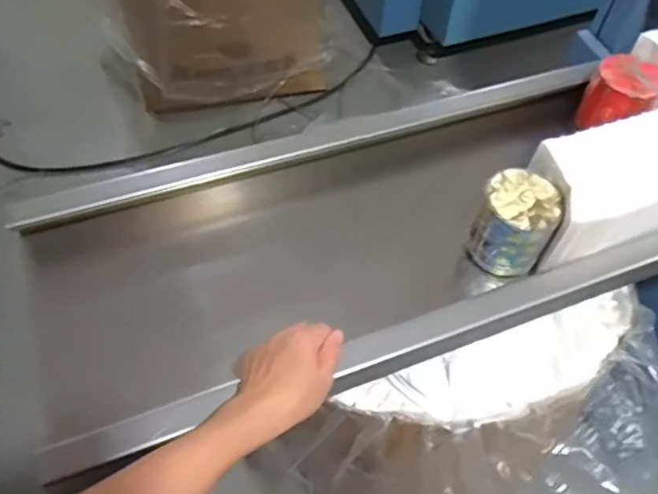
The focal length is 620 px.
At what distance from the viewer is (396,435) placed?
841 millimetres

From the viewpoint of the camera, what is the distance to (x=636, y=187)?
2.140 ft

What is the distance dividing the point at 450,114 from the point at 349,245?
22.8 centimetres

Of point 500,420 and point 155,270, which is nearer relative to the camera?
point 155,270

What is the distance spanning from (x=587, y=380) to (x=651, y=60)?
0.442m

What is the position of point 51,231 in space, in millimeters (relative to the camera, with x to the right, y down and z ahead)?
(-304, -18, 687)

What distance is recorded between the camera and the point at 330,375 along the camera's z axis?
547 mm

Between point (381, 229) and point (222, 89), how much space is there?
1128mm

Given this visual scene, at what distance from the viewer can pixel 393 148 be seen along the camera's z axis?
0.818m

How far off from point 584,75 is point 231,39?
1.115 m

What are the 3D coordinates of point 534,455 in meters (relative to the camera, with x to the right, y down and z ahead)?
(0.259, 0.261, 0.780)

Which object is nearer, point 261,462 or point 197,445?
point 197,445

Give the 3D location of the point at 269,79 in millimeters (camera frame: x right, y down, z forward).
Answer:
(-185, -526, 1934)

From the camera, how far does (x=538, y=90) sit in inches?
33.17

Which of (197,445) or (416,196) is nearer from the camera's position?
(197,445)

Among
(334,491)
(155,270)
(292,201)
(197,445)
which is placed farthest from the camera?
(334,491)

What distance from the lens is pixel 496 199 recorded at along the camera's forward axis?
65.3cm

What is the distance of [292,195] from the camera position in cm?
80.3

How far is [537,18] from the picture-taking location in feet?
7.234

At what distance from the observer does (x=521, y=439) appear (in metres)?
0.787

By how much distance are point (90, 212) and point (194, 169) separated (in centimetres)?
12.3

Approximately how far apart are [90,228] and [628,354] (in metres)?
0.742

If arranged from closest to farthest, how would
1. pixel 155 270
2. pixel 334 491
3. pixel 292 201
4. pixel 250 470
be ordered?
pixel 155 270, pixel 292 201, pixel 334 491, pixel 250 470
